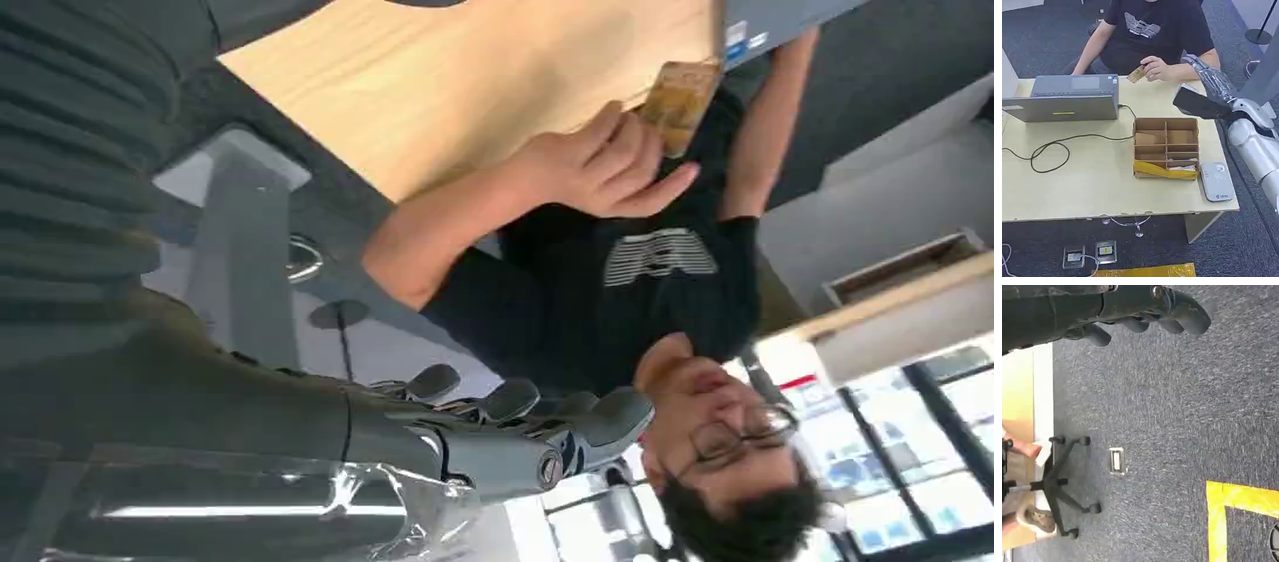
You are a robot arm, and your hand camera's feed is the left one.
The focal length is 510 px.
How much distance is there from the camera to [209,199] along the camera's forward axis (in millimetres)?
1310

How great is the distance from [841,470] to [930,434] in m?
0.568

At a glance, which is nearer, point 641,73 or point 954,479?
point 641,73

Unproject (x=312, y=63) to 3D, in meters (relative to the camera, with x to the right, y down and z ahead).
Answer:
(-0.144, -0.172, 0.391)

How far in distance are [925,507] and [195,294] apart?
4128 mm

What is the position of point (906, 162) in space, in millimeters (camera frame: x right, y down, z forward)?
(2313, -687, 2840)

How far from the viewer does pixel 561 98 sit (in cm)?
51.2

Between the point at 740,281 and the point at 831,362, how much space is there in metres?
2.039

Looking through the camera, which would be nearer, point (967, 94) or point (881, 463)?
point (967, 94)

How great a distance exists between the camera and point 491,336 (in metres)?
0.685

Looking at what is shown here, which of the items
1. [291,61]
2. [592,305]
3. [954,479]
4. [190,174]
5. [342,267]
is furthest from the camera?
[954,479]

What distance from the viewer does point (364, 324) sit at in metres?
2.628

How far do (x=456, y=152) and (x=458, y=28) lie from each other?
0.476 ft

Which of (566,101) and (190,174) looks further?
(190,174)

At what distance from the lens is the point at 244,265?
48.95 inches

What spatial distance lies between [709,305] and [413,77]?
62.9cm

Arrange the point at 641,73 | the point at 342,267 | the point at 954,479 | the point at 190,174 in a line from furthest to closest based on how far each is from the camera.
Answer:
the point at 954,479 > the point at 342,267 > the point at 190,174 > the point at 641,73

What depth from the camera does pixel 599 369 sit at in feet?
2.376

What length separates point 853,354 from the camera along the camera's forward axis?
7.995 feet

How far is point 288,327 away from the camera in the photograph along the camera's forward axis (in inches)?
51.54

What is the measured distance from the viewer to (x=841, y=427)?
3424 mm

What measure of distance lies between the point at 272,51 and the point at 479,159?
0.234 m

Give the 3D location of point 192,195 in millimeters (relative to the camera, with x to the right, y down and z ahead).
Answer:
(-875, -253, 1437)
